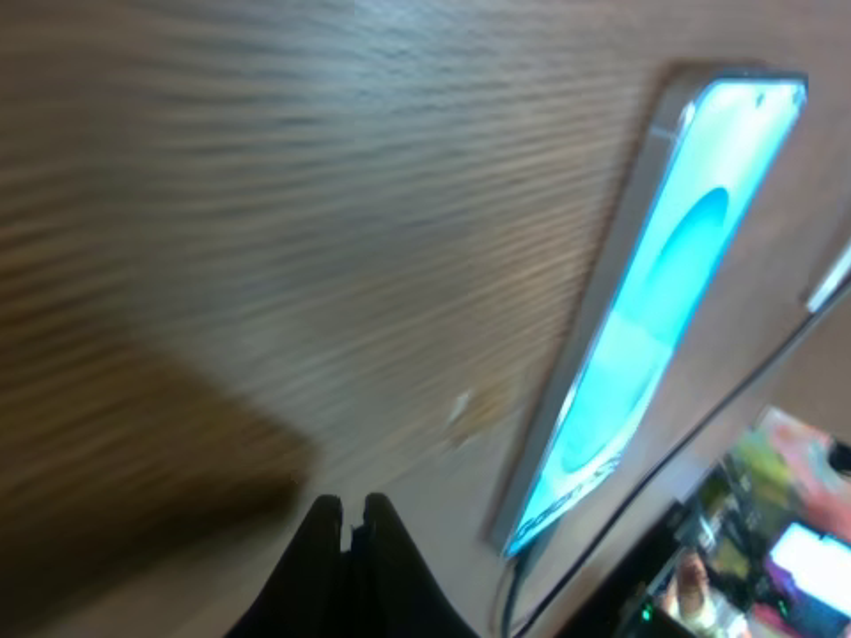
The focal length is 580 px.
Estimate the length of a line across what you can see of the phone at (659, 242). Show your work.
Physical size ≈ 14.3 cm
Edge pixels: (501, 549), (749, 69)
Size in pixels = √((749 - 501)² + (549 - 69)²) = 540 px
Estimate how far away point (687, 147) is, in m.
0.121
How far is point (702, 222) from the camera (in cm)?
15.2
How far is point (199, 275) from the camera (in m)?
0.061
